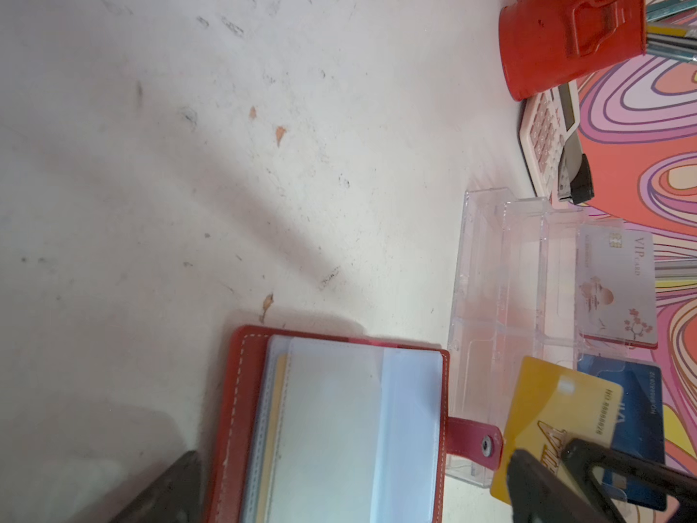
[request] Cropping away the half of the image without the white VIP card at 616,293, which half would be kept, left or right?
[reply] Right.
[request] If a pan meant to centre the white VIP card at 616,293 went the wrong way, which edge of the view would the white VIP card at 616,293 drift toward, right or left?
[reply] Right.
